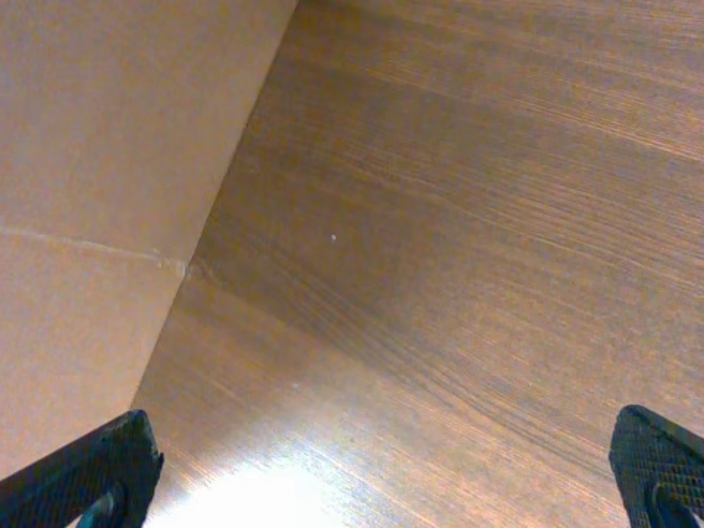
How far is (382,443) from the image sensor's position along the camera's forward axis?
45.0cm

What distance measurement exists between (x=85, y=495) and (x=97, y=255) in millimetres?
460

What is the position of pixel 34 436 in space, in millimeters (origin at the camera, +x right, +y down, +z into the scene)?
(-324, 177, 511)

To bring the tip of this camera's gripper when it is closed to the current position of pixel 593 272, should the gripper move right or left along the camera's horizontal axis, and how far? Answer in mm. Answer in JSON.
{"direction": "right", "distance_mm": 199}

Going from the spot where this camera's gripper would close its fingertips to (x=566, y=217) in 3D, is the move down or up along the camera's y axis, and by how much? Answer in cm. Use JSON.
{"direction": "up", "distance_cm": 7.5}

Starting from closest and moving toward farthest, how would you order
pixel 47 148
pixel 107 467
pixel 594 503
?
1. pixel 107 467
2. pixel 594 503
3. pixel 47 148

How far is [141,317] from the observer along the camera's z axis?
1.841ft

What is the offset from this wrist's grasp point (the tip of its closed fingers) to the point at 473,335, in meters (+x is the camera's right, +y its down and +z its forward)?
(0.104, 0.031, 0.332)

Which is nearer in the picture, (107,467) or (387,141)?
(107,467)

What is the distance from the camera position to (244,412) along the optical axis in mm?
525

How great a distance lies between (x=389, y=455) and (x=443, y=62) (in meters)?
0.393

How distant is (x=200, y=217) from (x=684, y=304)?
50.0 cm

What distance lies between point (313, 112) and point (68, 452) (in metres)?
0.507

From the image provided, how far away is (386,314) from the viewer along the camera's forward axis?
1.534 ft

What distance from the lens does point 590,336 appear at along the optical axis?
1.258ft

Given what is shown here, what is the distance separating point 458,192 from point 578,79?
149 millimetres

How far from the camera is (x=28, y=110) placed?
0.386 metres

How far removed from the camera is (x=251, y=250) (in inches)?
21.65

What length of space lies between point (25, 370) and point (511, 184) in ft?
1.605

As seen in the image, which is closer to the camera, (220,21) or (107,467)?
(107,467)

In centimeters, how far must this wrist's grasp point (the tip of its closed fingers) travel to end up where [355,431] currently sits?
39.1

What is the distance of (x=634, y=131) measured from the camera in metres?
0.392

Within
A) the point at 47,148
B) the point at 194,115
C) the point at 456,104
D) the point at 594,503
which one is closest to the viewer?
the point at 594,503

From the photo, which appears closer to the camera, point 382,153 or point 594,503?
point 594,503

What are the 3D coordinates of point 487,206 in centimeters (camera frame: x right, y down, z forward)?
(12.8, -5.4, 43.9)

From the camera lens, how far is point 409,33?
504mm

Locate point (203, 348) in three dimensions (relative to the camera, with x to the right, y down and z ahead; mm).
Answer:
(-170, 97, 562)
